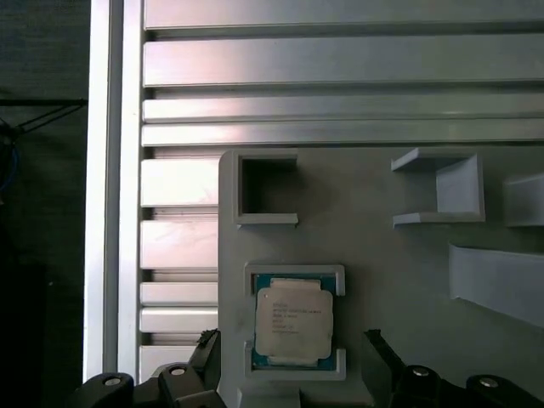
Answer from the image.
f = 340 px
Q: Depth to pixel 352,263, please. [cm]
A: 20.5
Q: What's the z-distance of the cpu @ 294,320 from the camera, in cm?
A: 18.9
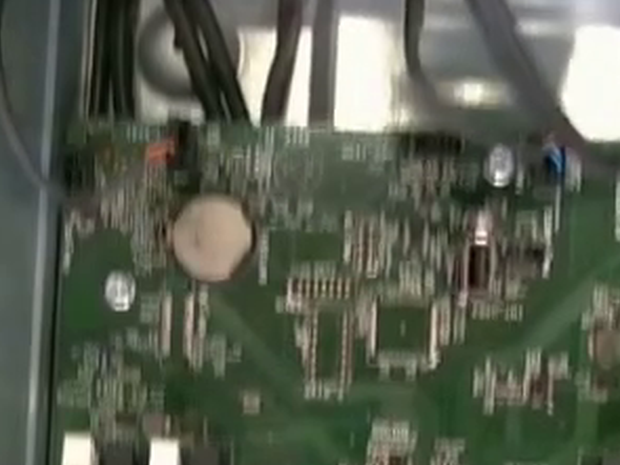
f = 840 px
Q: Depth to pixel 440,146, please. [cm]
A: 21.1
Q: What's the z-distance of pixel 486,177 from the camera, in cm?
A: 21.2
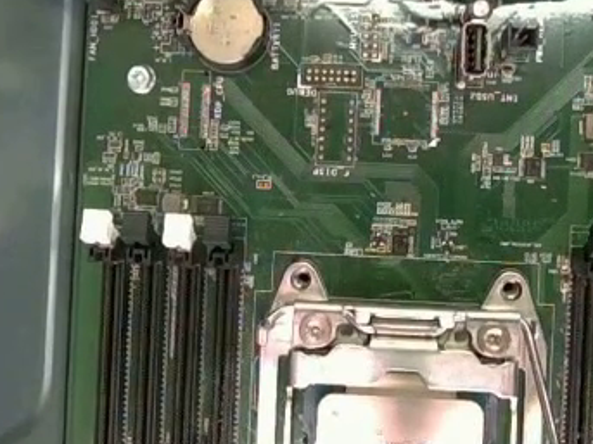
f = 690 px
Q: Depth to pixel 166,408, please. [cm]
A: 19.0
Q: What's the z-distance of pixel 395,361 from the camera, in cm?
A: 17.6
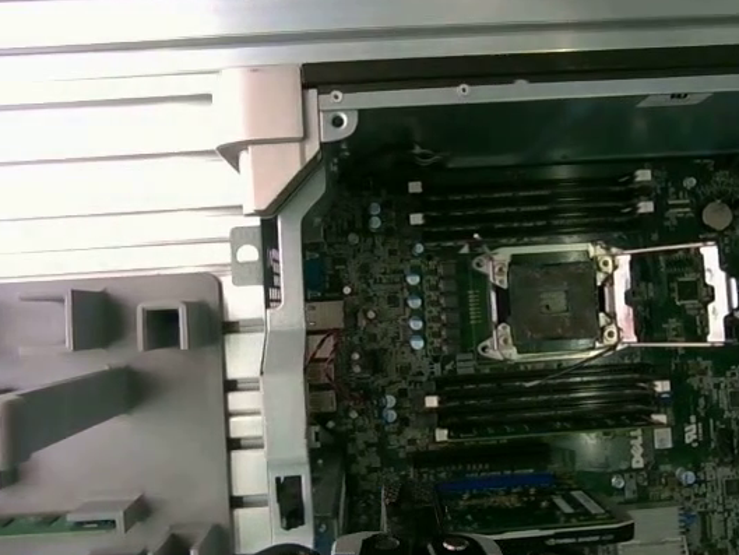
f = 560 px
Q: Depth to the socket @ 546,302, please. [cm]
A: 36.1
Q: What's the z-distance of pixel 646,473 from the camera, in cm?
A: 35.8
